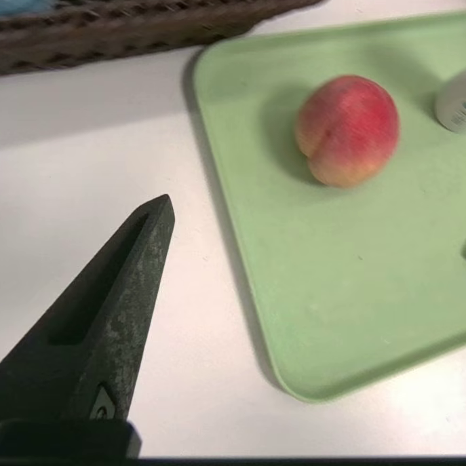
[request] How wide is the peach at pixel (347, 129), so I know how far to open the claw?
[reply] Just about 6.8cm.
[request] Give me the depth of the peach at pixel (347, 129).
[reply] The peach at pixel (347, 129) sits about 26.8cm away.
